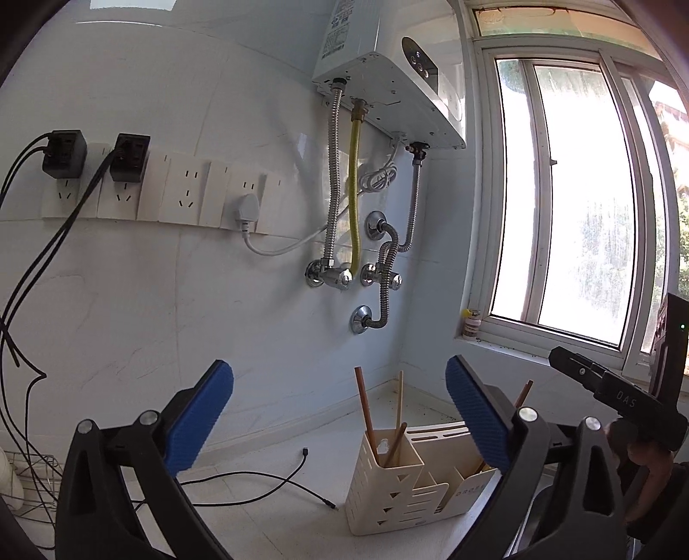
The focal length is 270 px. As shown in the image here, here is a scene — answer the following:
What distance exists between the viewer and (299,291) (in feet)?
1.471

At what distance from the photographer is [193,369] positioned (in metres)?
0.333

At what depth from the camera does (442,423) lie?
0.592m

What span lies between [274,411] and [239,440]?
0.305ft

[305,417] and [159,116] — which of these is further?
[305,417]

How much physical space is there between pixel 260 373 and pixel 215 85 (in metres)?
0.461

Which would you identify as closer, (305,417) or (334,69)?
(334,69)

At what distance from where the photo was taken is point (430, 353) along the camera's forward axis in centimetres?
68.9

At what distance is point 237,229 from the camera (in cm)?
33.9

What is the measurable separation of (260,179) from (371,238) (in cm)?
27.7

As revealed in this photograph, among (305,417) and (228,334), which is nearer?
(228,334)

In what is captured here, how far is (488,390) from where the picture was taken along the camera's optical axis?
0.260ft

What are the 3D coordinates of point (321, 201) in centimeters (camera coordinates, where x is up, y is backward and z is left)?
(15.1, -44.0, 3.2)

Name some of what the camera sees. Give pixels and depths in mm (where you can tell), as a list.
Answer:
- black cable (258, 473)
- socket strip (172, 194): 263 mm
- cream utensil holder (401, 496): 249 mm
- brown chopstick (366, 414): 309 mm

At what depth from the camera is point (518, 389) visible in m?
0.511

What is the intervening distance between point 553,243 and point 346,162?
596 mm

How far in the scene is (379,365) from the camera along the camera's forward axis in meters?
0.684

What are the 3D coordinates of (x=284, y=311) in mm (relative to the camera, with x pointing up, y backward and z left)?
(-37, -434, 94)
